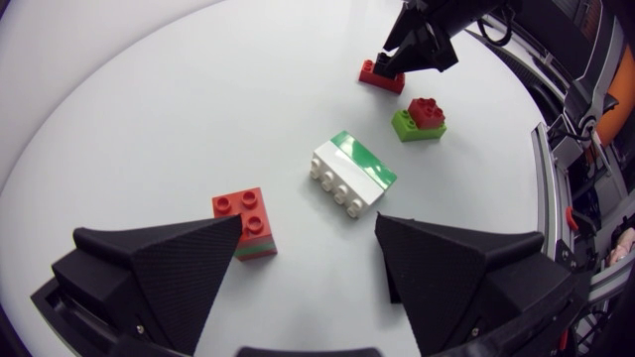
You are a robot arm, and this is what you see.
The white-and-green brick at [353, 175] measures 63 mm across.
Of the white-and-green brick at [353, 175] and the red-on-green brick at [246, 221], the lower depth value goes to the red-on-green brick.
